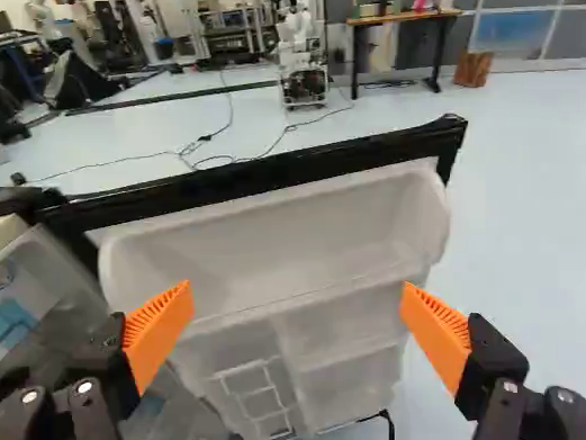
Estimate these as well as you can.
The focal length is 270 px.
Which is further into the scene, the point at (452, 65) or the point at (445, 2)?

The point at (452, 65).

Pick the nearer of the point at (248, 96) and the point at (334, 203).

The point at (334, 203).

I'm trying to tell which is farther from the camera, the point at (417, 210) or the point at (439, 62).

The point at (439, 62).

